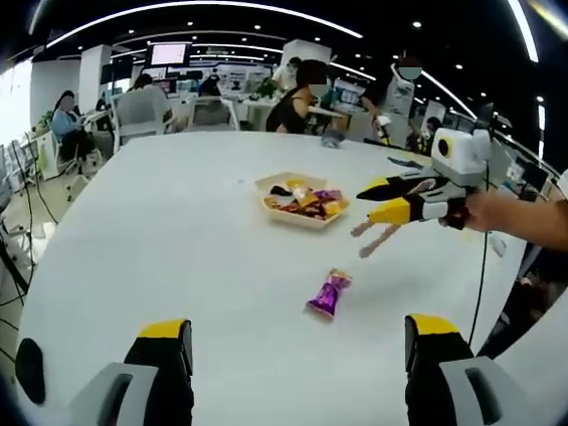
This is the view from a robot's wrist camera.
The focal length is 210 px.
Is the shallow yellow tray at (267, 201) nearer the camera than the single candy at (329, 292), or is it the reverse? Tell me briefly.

The single candy, I think.

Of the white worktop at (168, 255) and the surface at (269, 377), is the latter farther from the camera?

No.

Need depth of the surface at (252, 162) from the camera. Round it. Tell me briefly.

Roughly 26 in from the viewpoint.

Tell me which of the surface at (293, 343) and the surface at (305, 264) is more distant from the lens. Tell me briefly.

the surface at (305, 264)

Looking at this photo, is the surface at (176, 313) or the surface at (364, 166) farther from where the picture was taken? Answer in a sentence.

The surface at (364, 166) is deeper.

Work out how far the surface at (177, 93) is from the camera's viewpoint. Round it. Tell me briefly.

86 in from the camera.

